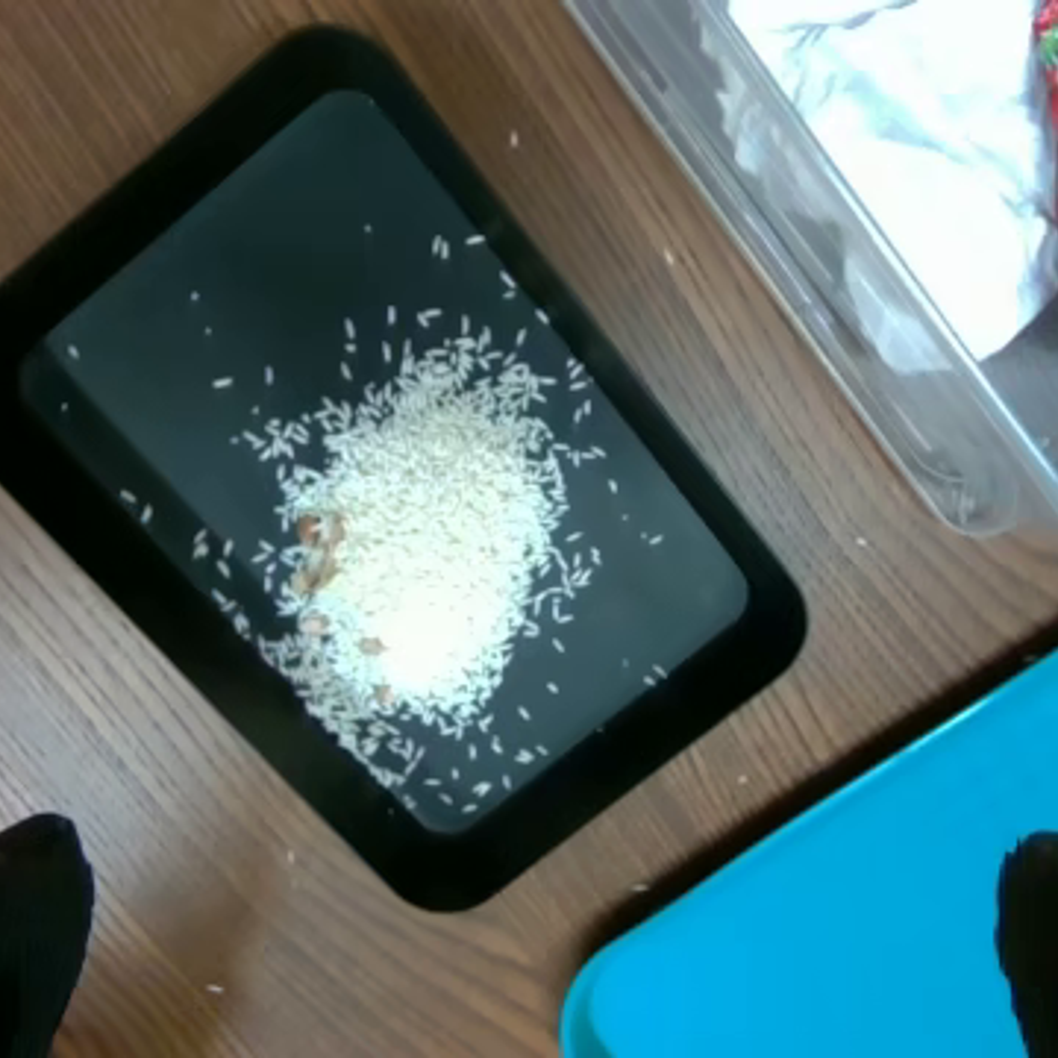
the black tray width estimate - 8.1 in.
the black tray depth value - 13.5 in.
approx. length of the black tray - 11.6 in.
